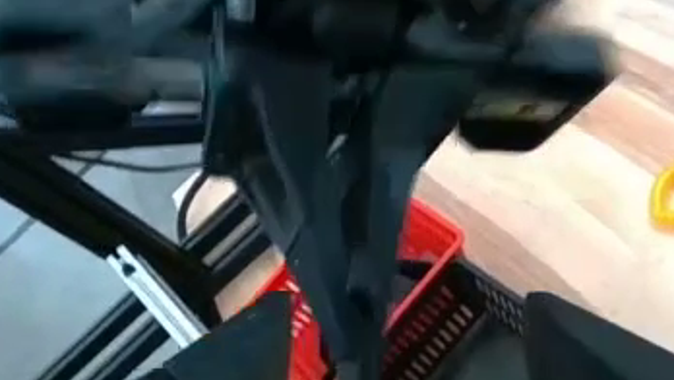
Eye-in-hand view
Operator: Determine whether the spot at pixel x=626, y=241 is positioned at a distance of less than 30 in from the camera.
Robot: Yes
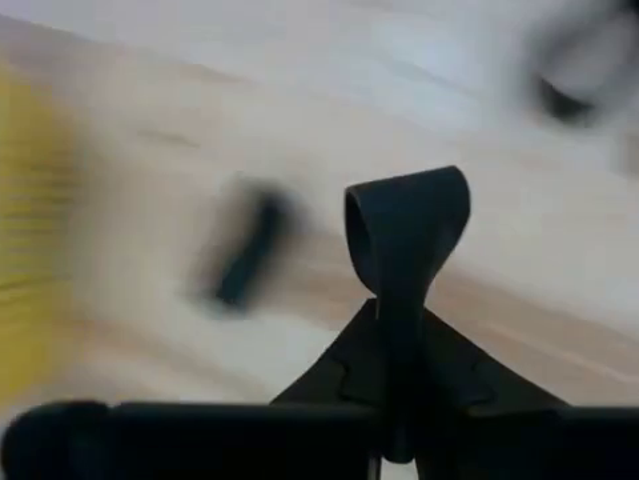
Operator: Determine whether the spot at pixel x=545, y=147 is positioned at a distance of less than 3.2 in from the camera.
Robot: No
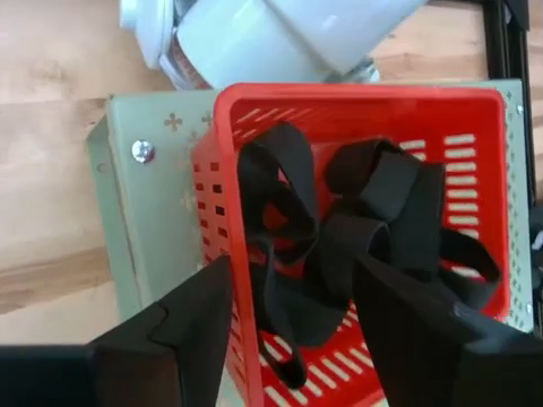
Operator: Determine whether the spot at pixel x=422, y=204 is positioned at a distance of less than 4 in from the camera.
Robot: No
